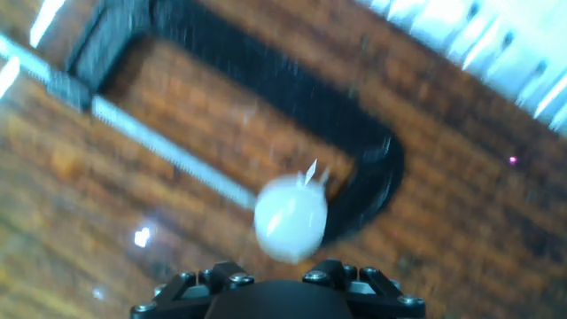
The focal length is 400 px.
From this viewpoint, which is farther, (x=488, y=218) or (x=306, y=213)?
(x=488, y=218)

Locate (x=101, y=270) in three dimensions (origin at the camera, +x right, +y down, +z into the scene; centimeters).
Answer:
(-17.5, 10.8, 38.0)

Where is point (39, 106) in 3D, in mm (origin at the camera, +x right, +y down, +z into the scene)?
(-209, -42, 341)

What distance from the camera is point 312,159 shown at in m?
0.35

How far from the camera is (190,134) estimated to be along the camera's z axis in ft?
1.14

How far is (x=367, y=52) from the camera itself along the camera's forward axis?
0.33 m

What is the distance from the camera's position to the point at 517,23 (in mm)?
330

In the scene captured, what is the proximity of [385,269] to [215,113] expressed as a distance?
0.22m

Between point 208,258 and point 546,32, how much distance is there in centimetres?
35.3

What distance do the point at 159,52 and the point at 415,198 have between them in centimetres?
25.7

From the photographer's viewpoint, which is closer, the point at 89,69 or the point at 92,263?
the point at 89,69

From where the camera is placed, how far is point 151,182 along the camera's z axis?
1.176 ft

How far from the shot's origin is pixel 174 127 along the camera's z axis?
346mm

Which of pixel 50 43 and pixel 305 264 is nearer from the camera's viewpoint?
pixel 50 43

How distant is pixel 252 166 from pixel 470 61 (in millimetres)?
205

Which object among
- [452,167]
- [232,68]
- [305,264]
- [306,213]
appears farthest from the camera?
[305,264]

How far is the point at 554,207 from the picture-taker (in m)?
0.37

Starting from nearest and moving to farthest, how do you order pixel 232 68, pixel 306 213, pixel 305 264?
pixel 306 213
pixel 232 68
pixel 305 264

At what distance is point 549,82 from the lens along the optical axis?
1.120 feet

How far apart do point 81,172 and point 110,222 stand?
5.2 cm

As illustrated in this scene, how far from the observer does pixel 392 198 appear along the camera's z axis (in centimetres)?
36.5

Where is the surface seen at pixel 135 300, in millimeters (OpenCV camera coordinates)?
(-145, 140, 390)

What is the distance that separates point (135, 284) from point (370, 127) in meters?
0.27
